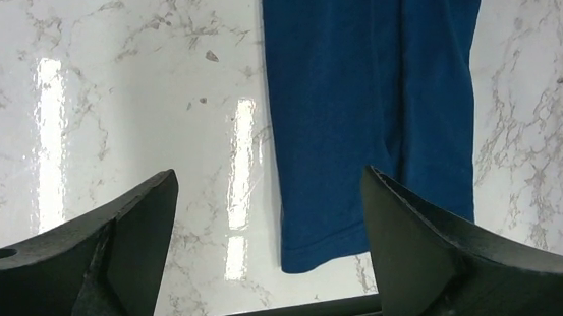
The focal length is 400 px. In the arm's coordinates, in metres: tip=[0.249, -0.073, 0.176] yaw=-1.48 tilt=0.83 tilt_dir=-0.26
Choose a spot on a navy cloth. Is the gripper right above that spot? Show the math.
Navy cloth: at (371, 9)
Where the gripper would land: (192, 131)
Gap right in the image ≈ 0.150 m
Gap up in the image ≈ 0.097 m
Image right, in the arm's axes = (cos(yaw), sin(yaw)) = (cos(-1.48), sin(-1.48)) = (0.091, -0.996)
Image up, in the arm's axes = (-sin(yaw), cos(yaw)) = (0.996, 0.091)
Move = gap right × image right + gap up × image up = 0.150 × (0.091, -0.996) + 0.097 × (0.996, 0.091) = (0.110, -0.141) m
Goal = tip + move = (0.249, -0.073) + (0.110, -0.141) = (0.359, -0.214) m
Distance to move = √(0.110² + (-0.141)²) = 0.179 m
Lined up (within 0.02 m)? 0.179 ≥ 0.02, so no
